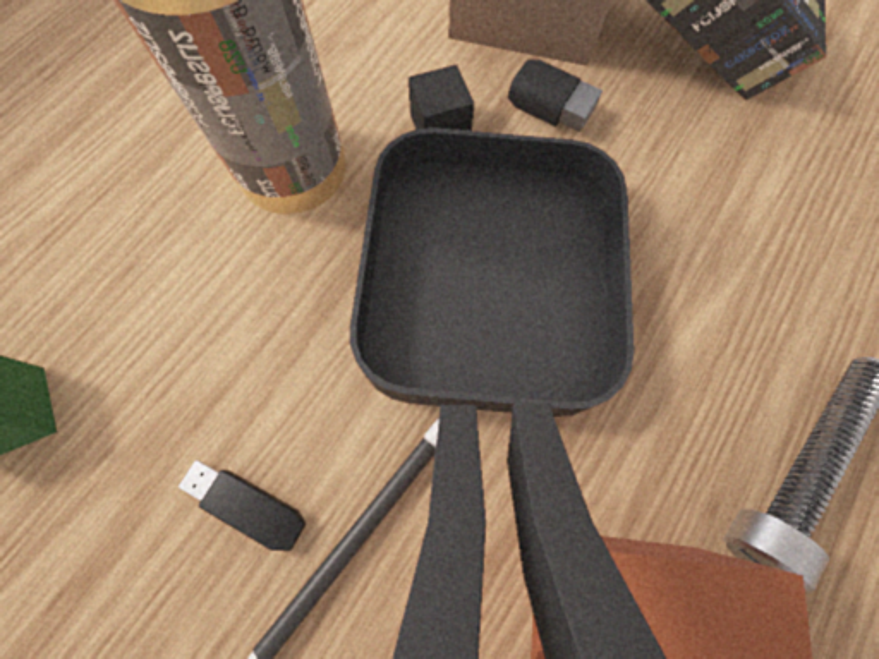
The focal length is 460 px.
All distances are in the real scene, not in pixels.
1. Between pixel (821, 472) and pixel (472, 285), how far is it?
0.161 m
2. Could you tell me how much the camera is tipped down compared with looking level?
72 deg
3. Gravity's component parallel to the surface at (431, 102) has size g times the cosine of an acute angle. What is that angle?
90 deg
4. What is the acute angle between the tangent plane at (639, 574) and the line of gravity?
90 deg
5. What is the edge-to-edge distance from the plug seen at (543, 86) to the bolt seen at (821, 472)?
0.167 m
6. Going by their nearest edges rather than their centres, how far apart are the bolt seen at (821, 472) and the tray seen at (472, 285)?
0.067 m
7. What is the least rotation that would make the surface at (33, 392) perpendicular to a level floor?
0 deg
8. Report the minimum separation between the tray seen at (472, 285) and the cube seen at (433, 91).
0.006 m
